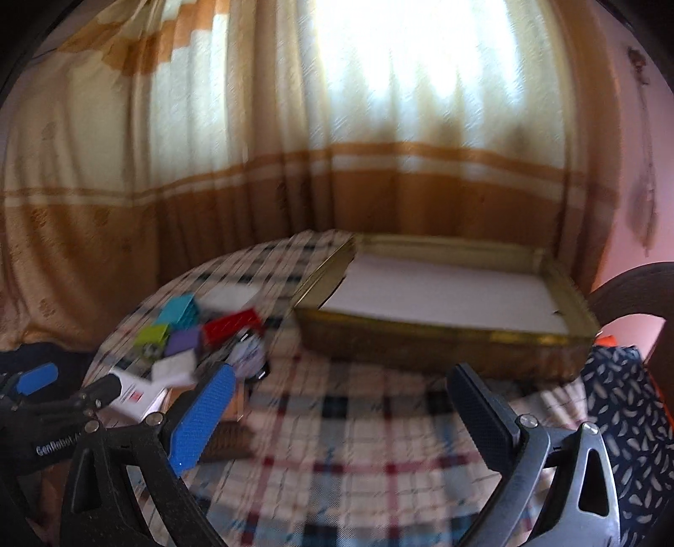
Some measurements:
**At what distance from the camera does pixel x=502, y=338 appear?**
6.4 inches

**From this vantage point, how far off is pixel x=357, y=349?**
8.6 inches

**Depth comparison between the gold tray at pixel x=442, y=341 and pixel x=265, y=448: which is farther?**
the gold tray at pixel x=442, y=341

